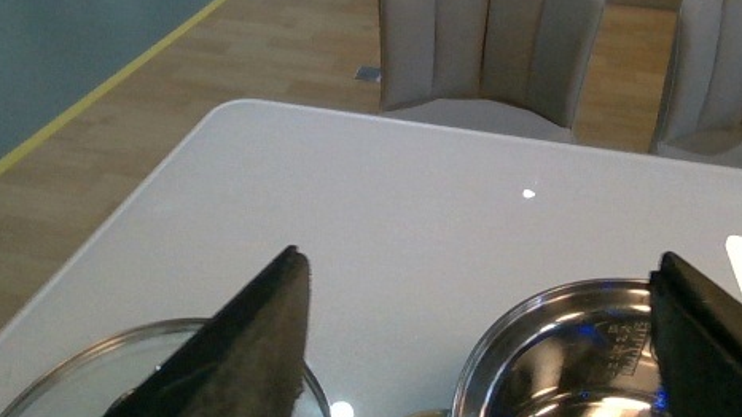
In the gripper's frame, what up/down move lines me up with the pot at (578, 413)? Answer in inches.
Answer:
The up/down move of the end effector in its own frame that lines it up with the pot at (578, 413) is 11.0 in down.
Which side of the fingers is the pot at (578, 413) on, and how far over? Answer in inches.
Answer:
Laterally, the pot at (578, 413) lies away from the gripper tips by 3.6 in to the right.
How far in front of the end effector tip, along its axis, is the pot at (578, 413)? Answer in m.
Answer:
Moving straight along its axis, the tool tip reaches the level of the pot at (578, 413) after 0.178 m.
